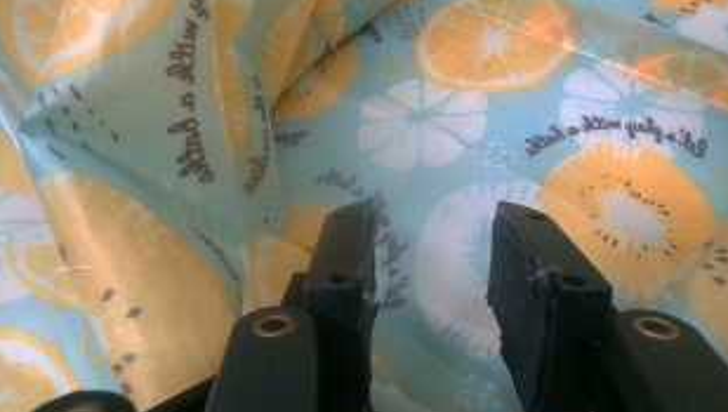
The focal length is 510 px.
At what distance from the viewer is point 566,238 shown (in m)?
0.086

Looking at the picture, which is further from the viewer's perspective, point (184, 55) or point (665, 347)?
point (184, 55)

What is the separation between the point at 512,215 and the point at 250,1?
9.3cm

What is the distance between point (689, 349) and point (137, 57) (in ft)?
0.348

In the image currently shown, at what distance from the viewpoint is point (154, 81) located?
0.100m

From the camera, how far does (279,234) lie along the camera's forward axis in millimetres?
151

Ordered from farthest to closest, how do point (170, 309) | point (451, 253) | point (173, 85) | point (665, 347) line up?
point (451, 253), point (173, 85), point (170, 309), point (665, 347)

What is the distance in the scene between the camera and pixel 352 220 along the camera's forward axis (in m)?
0.096

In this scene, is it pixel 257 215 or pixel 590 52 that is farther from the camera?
pixel 590 52

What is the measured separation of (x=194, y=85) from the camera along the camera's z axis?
0.404 feet

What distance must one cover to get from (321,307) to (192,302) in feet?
0.103

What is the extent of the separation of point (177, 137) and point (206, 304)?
0.033 m

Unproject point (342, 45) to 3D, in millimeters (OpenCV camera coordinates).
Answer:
(-8, -59, 190)

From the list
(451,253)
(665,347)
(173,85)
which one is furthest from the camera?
(451,253)

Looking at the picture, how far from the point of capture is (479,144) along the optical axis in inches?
6.08

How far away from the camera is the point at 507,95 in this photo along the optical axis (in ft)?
0.534

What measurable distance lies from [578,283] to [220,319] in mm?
62

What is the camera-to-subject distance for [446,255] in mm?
138

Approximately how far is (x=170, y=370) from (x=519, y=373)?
58 mm

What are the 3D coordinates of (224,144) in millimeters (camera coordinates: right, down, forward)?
(-30, -13, 112)

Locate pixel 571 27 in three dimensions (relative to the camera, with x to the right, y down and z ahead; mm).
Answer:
(71, -61, 173)

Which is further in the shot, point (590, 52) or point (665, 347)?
point (590, 52)

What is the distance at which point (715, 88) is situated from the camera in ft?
0.495
